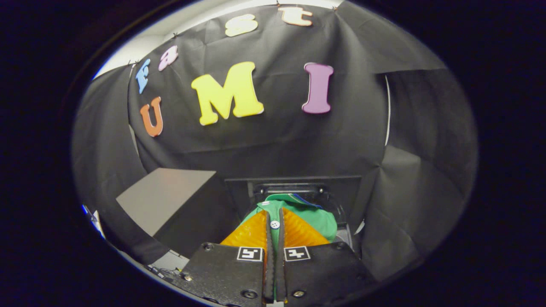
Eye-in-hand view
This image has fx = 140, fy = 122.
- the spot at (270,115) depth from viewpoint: 0.635 m
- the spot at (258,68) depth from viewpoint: 0.507 m
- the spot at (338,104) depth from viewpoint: 0.592 m
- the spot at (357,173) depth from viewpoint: 0.665 m
